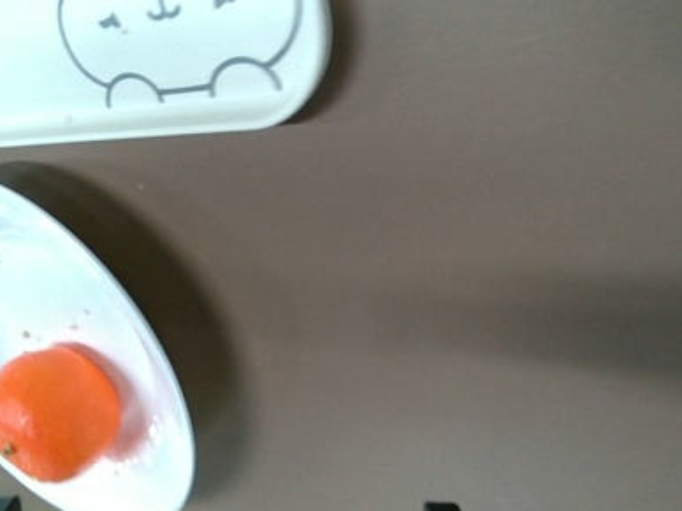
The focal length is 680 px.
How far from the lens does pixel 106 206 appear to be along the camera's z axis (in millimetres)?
313

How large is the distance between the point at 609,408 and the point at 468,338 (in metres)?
0.053

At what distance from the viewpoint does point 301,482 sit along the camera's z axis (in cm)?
34.0

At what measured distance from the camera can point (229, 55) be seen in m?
0.244

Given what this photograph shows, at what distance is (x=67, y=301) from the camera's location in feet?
1.168

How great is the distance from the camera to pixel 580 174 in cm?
21.4

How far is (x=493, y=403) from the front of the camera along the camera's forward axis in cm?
26.6

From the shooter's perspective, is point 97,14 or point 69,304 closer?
point 97,14

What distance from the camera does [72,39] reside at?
0.274 m

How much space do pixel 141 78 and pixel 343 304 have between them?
0.122m

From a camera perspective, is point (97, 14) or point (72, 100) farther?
point (72, 100)

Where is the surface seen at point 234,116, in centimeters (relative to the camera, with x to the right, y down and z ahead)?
(-4.0, -5.2, 25.1)

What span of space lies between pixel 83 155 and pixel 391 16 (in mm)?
163

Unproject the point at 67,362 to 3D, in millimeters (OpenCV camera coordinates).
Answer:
(-148, 58, 353)

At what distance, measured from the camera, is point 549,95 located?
0.682ft

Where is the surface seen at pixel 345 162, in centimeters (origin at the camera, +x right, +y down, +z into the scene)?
(0.1, -3.3, 24.7)

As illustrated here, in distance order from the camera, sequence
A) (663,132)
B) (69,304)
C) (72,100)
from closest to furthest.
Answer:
1. (663,132)
2. (72,100)
3. (69,304)

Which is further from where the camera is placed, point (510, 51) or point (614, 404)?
point (614, 404)

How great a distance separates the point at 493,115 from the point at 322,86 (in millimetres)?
59

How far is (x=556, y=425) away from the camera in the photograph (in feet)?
0.844

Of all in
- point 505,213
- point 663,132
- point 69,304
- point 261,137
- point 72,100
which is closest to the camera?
point 663,132

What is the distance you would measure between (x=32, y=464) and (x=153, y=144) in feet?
0.600

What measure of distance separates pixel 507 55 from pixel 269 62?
0.079m
